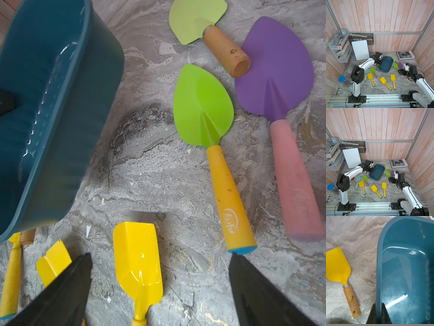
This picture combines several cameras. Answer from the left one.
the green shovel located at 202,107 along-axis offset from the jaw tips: 17.6 cm.
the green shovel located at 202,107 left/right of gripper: Right.
